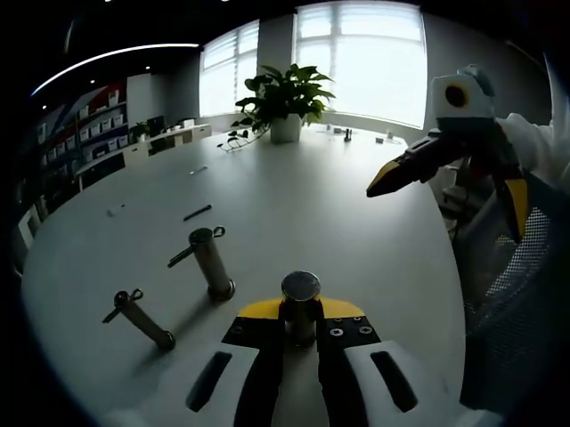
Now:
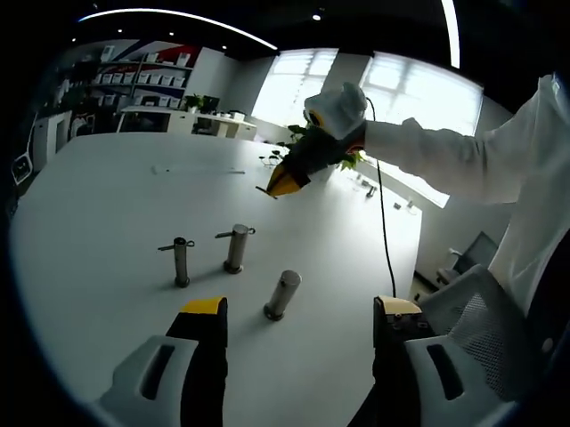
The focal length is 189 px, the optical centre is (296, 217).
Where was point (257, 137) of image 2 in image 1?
[214, 133]
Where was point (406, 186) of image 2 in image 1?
[379, 120]
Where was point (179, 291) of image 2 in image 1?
[167, 356]
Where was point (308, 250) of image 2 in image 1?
[310, 221]
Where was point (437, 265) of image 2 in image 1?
[440, 186]
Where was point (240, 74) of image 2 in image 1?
[174, 84]
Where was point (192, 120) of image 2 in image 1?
[145, 147]
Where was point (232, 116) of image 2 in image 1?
[181, 125]
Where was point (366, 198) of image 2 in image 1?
[346, 143]
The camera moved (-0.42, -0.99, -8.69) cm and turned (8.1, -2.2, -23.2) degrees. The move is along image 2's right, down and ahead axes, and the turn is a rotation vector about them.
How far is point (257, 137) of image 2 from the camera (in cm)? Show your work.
In image 1: (214, 133)
Lens distortion: too large to triangulate
Estimated depth ≈ 370.3 cm
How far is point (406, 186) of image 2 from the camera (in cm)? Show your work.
In image 1: (379, 120)
Lens distortion: too large to triangulate
Estimated depth ≈ 205.5 cm
